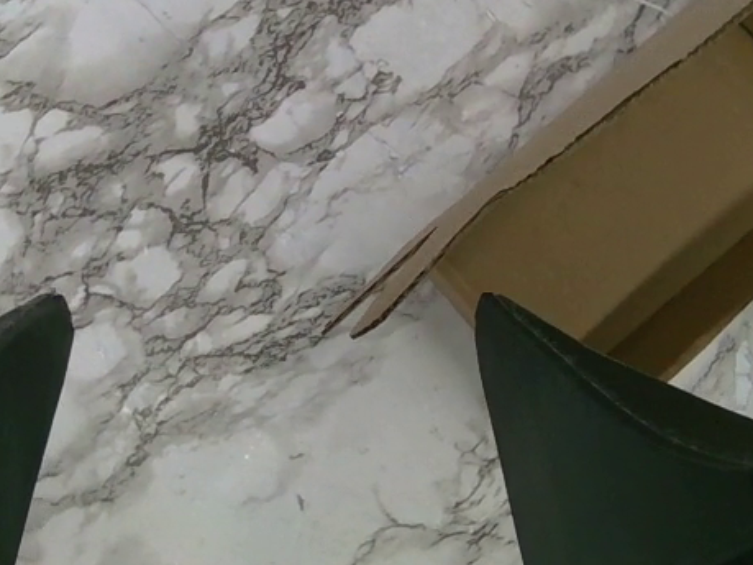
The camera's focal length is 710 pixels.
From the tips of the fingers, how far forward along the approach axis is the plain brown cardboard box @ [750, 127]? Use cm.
14.2 cm ahead.
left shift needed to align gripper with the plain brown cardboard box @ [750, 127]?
no
